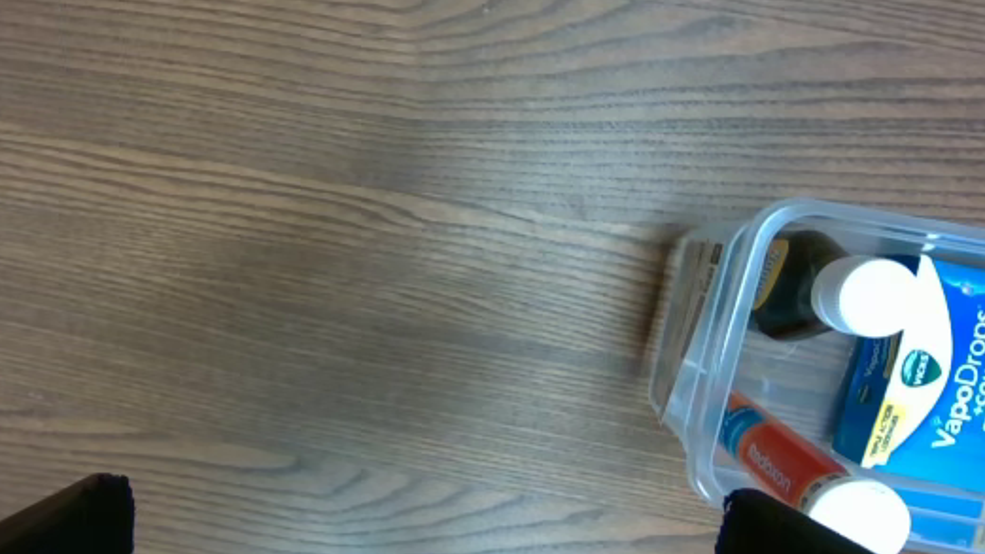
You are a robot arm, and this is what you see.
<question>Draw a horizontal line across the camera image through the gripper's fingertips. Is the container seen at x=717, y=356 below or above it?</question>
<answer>above</answer>
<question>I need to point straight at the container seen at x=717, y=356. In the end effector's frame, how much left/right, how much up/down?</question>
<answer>right: 0.120 meters; down: 0.060 meters</answer>
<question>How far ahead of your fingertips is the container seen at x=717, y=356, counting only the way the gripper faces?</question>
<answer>0.141 meters</answer>
